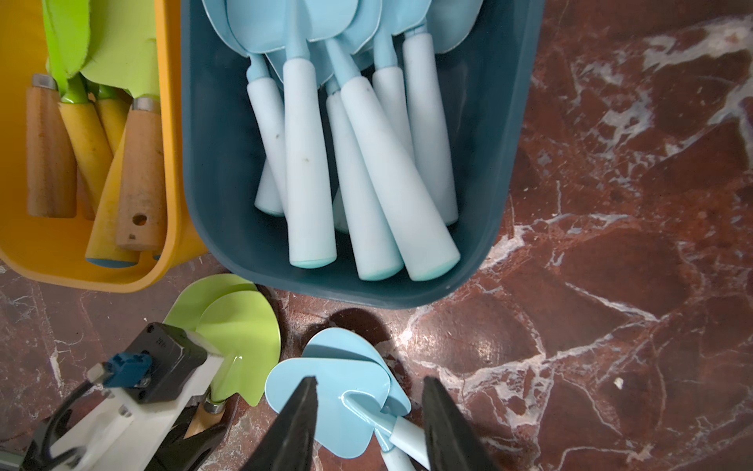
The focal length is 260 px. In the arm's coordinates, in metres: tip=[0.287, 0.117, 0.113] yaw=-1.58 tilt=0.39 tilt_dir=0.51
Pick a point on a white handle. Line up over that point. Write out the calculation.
White handle: at (422, 82)
Where the gripper would land: (399, 289)
Error right in the image ≈ 0.013 m
Error up in the image ≈ 0.123 m
Image right, in the arm's axes = (cos(yaw), sin(yaw)) = (cos(-1.58), sin(-1.58)) = (-0.009, -1.000)
Image up, in the arm's axes = (-sin(yaw), cos(yaw)) = (1.000, -0.009)
Move = error right * image right + error up * image up = 0.013 * (-0.009, -1.000) + 0.123 * (1.000, -0.009) = (0.123, -0.014) m
Goal = tip + move = (0.287, 0.117) + (0.123, -0.014) = (0.410, 0.103) m
Distance to move = sqrt(0.123^2 + (-0.014)^2) = 0.124 m
Lined up to begin with (within 0.02 m)? 0.124 >= 0.02, so no
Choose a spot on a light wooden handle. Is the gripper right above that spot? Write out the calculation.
Light wooden handle: at (142, 210)
Where the gripper would land: (399, 289)
Error right in the image ≈ -0.149 m
Error up in the image ≈ 0.056 m
Image right, in the arm's axes = (cos(yaw), sin(yaw)) = (cos(-1.58), sin(-1.58)) = (-0.009, -1.000)
Image up, in the arm's axes = (-sin(yaw), cos(yaw)) = (1.000, -0.009)
Move = error right * image right + error up * image up = -0.149 * (-0.009, -1.000) + 0.056 * (1.000, -0.009) = (0.057, 0.148) m
Goal = tip + move = (0.287, 0.117) + (0.057, 0.148) = (0.344, 0.265) m
Distance to move = sqrt(0.057^2 + 0.148^2) = 0.159 m
Lined up (within 0.02 m)? 0.159 >= 0.02, so no
